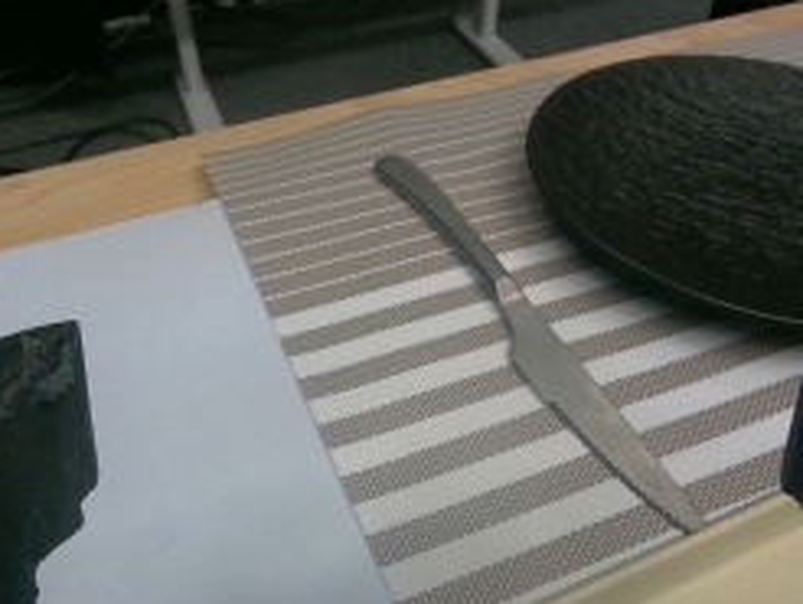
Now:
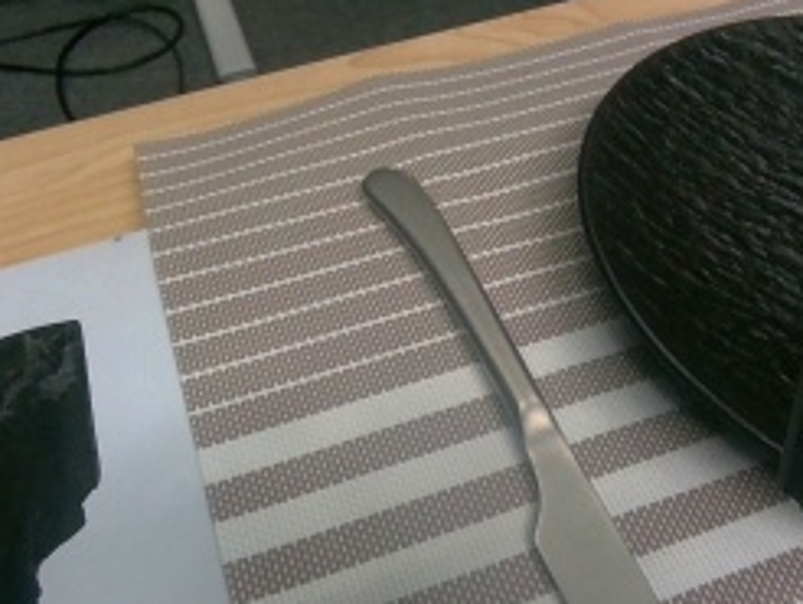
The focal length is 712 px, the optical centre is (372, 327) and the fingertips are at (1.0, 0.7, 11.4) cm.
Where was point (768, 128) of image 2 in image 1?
[657, 124]
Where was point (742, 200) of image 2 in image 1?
[640, 164]
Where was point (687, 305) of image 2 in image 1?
[607, 220]
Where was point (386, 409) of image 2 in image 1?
[403, 292]
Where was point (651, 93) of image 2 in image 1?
[574, 101]
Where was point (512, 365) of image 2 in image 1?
[489, 262]
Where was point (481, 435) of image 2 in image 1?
[470, 304]
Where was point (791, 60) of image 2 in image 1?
[670, 83]
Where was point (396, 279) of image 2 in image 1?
[403, 220]
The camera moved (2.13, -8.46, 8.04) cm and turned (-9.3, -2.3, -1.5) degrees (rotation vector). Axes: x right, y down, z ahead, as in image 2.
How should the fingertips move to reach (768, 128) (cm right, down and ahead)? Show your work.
Match in image 1: (657, 124)
Lens distortion: small
With the camera's turn undone = (657, 124) rotated by (9.3, 2.3, 1.5) degrees = (717, -5)
Disparity in y = -5 - 128 = -133 px
Pixels from centre = -5 - 327 = -332 px
Depth = (focal length * move down - pixels from centre * move ahead) / disparity = (712 * (-8.46) - (-332) * 8.04) / (-133) = (-6023.52 - (-2669.28)) / (-133) = -3354.24 / (-133) = 25.2 cm
Right of the camera ~ 14.2 cm
Down from the camera ~ -7.1 cm
From the fingertips = (right, down, depth) - fingertips = (14.2, -7.1, 25.2) - (1.0, 0.7, 11.4) = (13.2, -7.8, 13.8) cm
If I closed now, would that point be between the fingertips? no
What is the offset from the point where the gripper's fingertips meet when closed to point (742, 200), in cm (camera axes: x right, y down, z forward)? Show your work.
Match in image 1: (640, 164)
Lens distortion: small
With the camera's turn undone = (640, 164) rotated by (9.3, 2.3, 1.5) degrees = (694, 41)
Disparity in y = 41 - 200 = -159 px
Pixels from centre = 41 - 327 = -286 px
Depth = (focal length * move down - pixels from centre * move ahead) / disparity = (712 * (-8.46) - (-286) * 8.04) / (-159) = (-6023.52 - (-2299.44)) / (-159) = -3724.08 / (-159) = 23.4 cm
Right of the camera = (x - centre x) * depth / focal length = (742 - 372) * 23.4 / 712 = 12.2 cm
Down from the camera = (y - centre y) * depth / focal length = (200 - 327) * 23.4 / 712 = -4.2 cm
From the fingertips = (right, down, depth) - fingertips = (12.2, -4.2, 23.4) - (1.0, 0.7, 11.4) = (11.2, -4.9, 12.0) cm
If I closed now, would that point be between the fingertips? no
